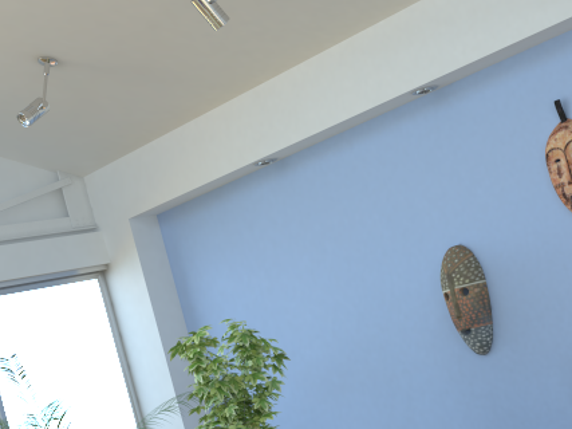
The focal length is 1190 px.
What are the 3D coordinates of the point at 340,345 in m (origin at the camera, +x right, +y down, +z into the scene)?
(0.29, 0.69, 6.30)

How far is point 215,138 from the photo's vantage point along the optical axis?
6551mm

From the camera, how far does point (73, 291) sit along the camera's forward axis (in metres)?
7.38

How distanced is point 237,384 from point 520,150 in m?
1.63

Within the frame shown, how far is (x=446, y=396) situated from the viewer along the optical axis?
5.77 metres

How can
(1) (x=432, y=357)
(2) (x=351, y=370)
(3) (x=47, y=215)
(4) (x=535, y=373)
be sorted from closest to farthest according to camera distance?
(4) (x=535, y=373) → (1) (x=432, y=357) → (2) (x=351, y=370) → (3) (x=47, y=215)

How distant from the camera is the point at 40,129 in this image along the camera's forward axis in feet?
22.6

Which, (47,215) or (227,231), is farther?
(47,215)

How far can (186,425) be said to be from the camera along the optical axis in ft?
23.3

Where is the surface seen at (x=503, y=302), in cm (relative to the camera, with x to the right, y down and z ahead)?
(100, 40, 544)

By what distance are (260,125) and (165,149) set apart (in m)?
0.84

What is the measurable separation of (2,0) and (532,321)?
277 cm

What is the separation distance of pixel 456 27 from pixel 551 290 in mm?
1232

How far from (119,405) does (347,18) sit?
3.04 metres

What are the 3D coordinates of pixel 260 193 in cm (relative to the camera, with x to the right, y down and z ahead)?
(-13, -11, 664)

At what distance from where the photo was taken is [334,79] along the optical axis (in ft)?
19.1

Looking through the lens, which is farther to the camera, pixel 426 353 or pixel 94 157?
pixel 94 157

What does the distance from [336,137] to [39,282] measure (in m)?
2.17

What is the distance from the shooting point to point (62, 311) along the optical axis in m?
7.30

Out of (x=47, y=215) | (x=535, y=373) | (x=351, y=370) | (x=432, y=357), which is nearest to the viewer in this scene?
(x=535, y=373)

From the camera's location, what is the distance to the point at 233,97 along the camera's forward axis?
6.38m

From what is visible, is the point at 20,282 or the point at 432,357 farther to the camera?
the point at 20,282

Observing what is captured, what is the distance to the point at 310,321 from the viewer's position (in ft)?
21.2
